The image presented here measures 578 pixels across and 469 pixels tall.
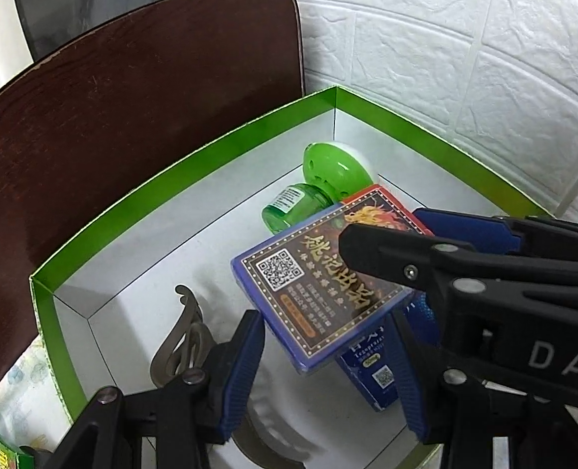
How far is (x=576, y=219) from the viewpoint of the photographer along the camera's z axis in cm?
14.5

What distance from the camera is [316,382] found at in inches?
6.30

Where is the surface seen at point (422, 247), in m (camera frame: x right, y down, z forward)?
(0.040, 0.004, 0.086)

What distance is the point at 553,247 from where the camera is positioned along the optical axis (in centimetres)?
9.2

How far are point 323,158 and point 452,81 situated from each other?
106mm

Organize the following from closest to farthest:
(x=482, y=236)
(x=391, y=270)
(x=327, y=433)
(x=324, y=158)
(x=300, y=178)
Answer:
(x=391, y=270) → (x=482, y=236) → (x=327, y=433) → (x=324, y=158) → (x=300, y=178)

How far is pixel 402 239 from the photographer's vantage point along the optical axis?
3.67 inches

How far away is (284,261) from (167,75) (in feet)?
0.436

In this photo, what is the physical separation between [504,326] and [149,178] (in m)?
0.206

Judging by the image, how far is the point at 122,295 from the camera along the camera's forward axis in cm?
20.1

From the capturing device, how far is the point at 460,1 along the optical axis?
123mm

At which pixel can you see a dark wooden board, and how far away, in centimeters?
[78,128], 13.4 centimeters

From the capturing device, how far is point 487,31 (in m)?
0.124

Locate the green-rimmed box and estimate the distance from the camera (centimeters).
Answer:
(202, 201), 21.3 centimeters

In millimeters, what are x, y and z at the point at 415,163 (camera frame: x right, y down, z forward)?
(94, -54, 213)

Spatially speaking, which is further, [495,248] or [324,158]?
[324,158]

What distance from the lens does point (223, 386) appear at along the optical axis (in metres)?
0.074

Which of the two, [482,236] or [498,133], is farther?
[498,133]

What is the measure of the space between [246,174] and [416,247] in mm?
164
